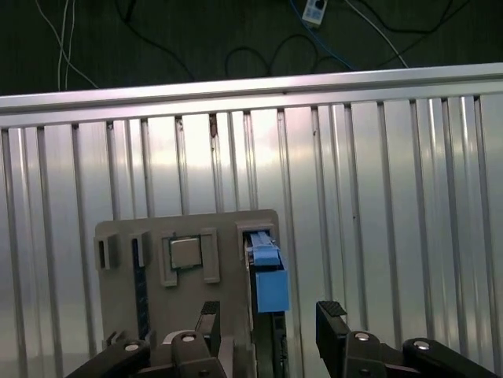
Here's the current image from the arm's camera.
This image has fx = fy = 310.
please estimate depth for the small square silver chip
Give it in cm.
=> roughly 34.5cm
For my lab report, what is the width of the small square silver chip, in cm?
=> roughly 3.1cm
